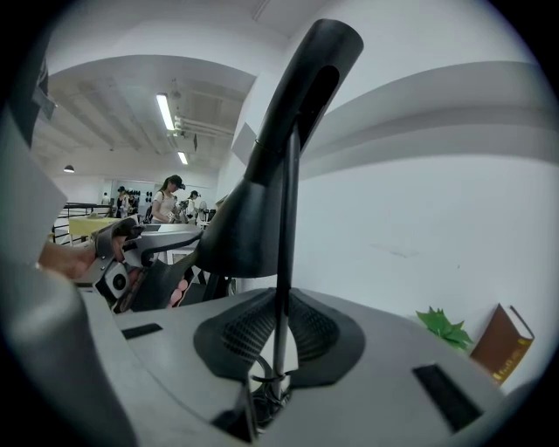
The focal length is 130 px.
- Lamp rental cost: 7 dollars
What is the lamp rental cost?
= The lamp rental cost is 7 dollars.
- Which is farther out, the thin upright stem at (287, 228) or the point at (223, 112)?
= point at (223, 112)
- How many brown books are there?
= There is one brown book.
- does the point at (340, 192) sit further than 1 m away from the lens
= nope
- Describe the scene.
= A fisheye view shows a black lamp-like object standing over a pale tabletop, with a green plant and a book near the white wall on the right. On the left, a hand holds a device, and people wearing caps stand in a bright room in the background.
